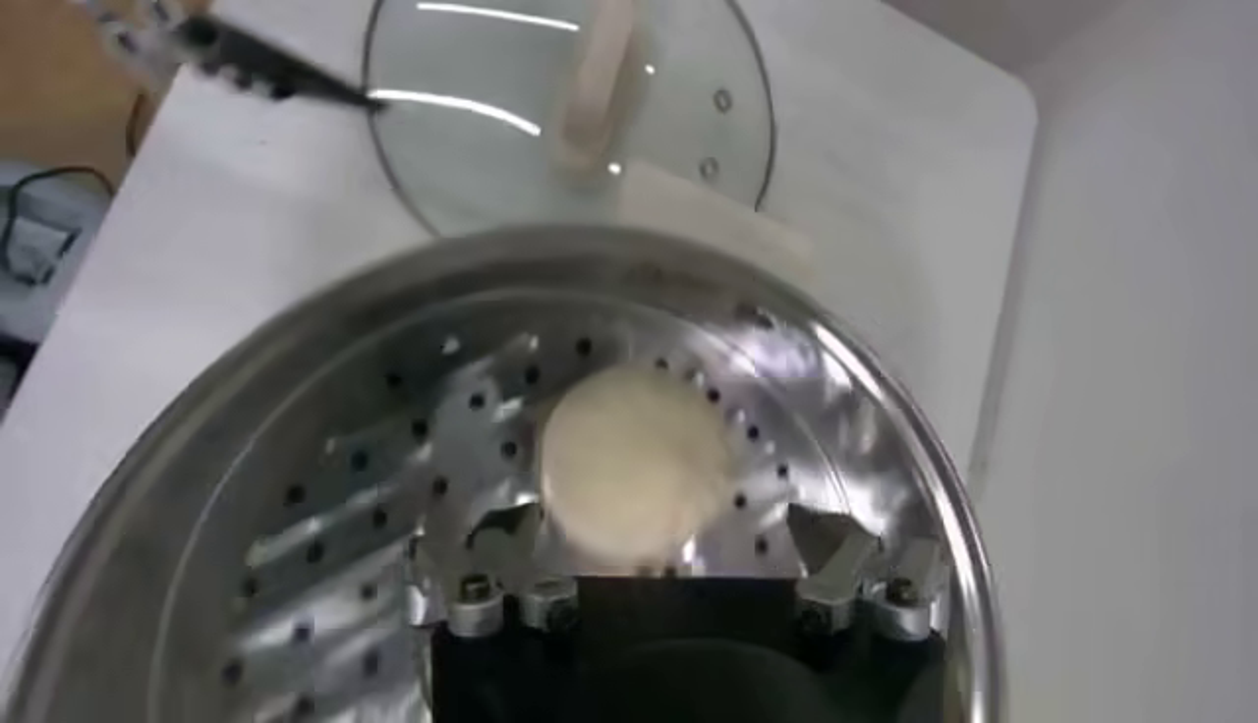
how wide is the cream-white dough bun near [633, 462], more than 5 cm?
yes
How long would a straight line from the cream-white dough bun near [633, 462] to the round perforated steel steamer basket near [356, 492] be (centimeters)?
About 11 cm apart.
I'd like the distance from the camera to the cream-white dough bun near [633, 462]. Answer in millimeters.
The cream-white dough bun near [633, 462] sits about 233 mm away.
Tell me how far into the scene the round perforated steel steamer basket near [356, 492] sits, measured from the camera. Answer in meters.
I'd estimate 0.24 m.
